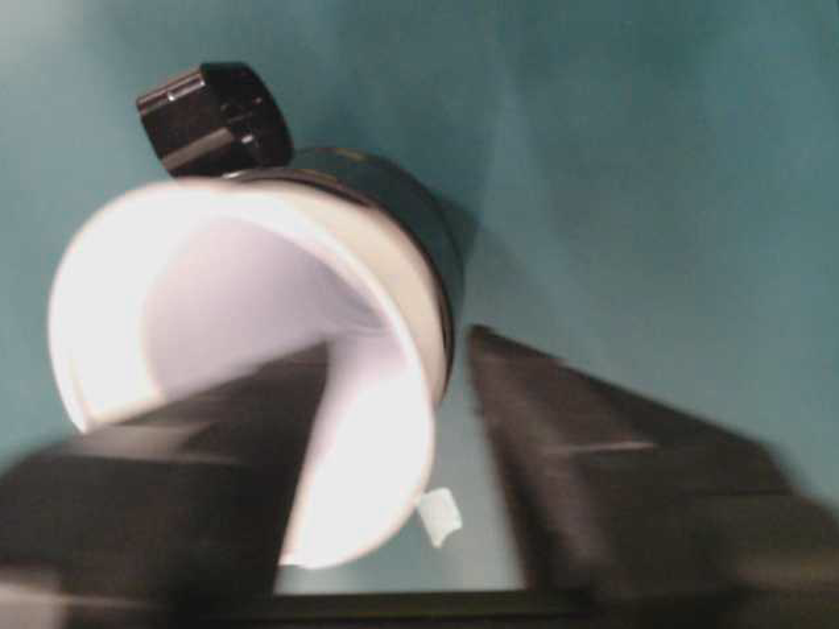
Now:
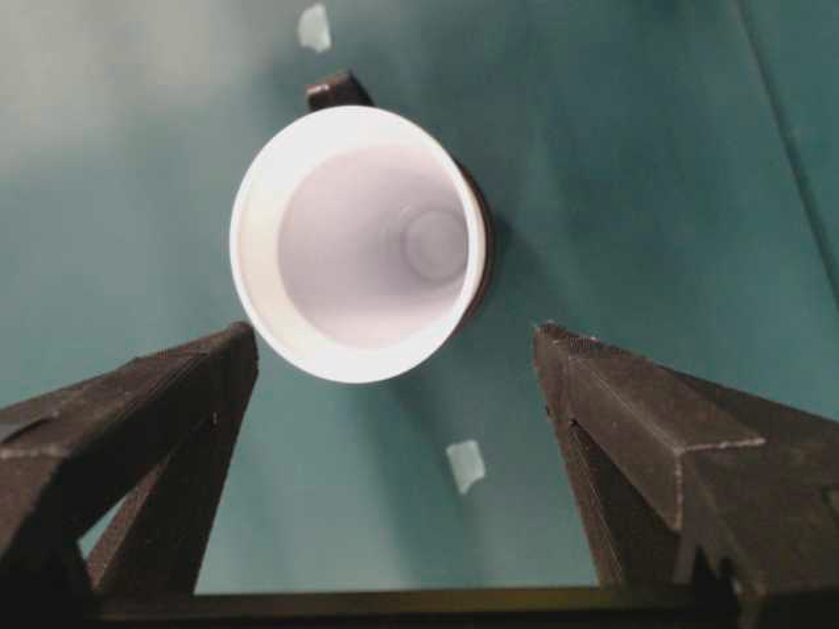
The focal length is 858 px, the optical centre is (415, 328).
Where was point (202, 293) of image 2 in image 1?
hidden
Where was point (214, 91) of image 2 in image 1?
[33, 48]
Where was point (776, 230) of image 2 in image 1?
out of view
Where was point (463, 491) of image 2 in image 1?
[438, 544]
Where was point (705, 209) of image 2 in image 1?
[745, 180]
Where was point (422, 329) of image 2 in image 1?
[361, 425]
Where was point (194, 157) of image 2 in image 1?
[25, 146]
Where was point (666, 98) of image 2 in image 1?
[692, 19]
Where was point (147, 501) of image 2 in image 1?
on the gripper
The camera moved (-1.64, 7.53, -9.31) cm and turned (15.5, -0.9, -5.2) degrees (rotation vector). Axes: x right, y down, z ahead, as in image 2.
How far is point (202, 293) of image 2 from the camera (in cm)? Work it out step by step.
Match in image 1: hidden, so can't triangulate
Estimated depth: about 34.9 cm
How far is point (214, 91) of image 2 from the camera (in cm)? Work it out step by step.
Match in image 1: (33, 48)
Lens distortion: small
Corrected for the turn = (33, 48) rotated by (-15.5, 0.9, 5.2) degrees = (84, 260)
Parallax in y = 260 - 91 = 169 px
Pixels from centre = 260 - 328 = -68 px
Depth = (focal length * move down - pixels from centre * move ahead) / parallax = (858 * 7.53 - (-68) * (-9.31)) / 169 = (6460.74 - 633.08) / 169 = 5827.66 / 169 = 34.5 cm
